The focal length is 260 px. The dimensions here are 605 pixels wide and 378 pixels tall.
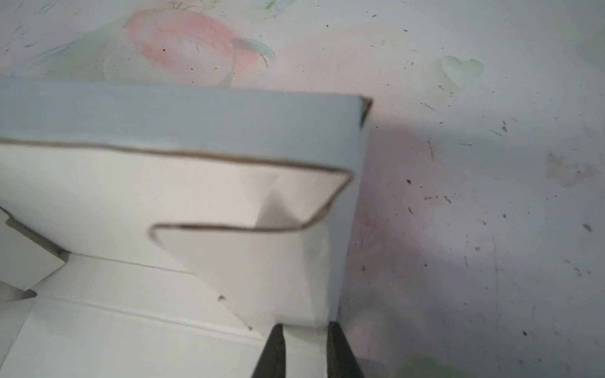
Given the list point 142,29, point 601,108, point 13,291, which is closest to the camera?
point 13,291

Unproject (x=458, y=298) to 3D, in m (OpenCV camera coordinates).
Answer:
(0.092, 0.060, 0.152)

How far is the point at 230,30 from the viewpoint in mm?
265

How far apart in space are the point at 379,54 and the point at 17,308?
1.058 feet

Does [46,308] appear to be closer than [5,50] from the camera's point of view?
Yes

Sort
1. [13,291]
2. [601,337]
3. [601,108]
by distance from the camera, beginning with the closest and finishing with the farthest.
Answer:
[601,337] → [13,291] → [601,108]

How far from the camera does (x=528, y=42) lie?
227mm

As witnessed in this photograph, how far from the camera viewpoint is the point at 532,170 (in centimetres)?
18.0

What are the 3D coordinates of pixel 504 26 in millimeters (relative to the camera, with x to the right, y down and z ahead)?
(185, -140, 236)

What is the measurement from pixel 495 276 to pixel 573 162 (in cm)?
10.2

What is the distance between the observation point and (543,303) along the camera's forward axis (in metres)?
0.148

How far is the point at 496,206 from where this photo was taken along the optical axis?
0.172 m

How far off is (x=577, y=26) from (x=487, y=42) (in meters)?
0.081

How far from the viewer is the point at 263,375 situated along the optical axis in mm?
68

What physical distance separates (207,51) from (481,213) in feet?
0.884

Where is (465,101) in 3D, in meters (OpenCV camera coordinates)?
(0.131, -0.066, 0.207)

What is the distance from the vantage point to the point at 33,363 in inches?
6.07

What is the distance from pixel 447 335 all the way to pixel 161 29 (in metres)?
0.356

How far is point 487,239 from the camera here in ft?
0.538

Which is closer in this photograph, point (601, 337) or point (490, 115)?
point (601, 337)

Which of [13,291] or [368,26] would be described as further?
[368,26]

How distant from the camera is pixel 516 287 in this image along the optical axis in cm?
15.2

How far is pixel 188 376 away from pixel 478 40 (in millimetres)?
327
